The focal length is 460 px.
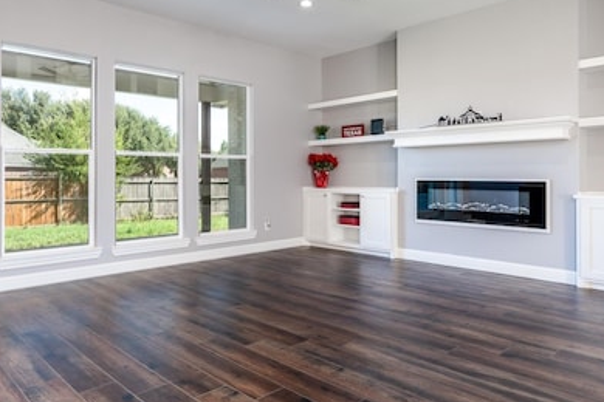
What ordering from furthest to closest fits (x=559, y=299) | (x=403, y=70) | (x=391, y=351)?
(x=403, y=70) > (x=559, y=299) > (x=391, y=351)

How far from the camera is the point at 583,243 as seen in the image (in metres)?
4.39

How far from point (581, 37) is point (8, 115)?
568 centimetres

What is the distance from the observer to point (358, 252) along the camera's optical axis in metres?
6.41

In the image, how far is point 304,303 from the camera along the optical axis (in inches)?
154

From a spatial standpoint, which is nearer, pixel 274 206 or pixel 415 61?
pixel 415 61

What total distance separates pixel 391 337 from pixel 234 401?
1250 mm

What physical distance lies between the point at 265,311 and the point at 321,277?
4.30 feet

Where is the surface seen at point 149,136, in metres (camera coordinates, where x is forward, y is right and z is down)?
(5.40, -1.83, -0.78)

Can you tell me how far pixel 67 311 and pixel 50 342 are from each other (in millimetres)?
696

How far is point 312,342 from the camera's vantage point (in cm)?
301

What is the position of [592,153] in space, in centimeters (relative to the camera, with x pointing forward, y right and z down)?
(463, 293, -49)

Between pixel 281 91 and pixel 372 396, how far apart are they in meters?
5.15

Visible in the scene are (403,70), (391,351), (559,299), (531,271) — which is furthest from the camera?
(403,70)

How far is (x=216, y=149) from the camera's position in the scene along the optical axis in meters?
6.11

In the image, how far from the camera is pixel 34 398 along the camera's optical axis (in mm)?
2277

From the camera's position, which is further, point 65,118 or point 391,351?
point 65,118

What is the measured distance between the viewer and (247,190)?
6.41m

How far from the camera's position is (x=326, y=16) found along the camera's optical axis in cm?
527

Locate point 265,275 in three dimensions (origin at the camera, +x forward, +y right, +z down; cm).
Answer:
(494, -39, 79)

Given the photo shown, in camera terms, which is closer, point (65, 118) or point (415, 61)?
point (65, 118)

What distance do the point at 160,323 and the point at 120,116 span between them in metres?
2.77

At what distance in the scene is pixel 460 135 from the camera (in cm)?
517
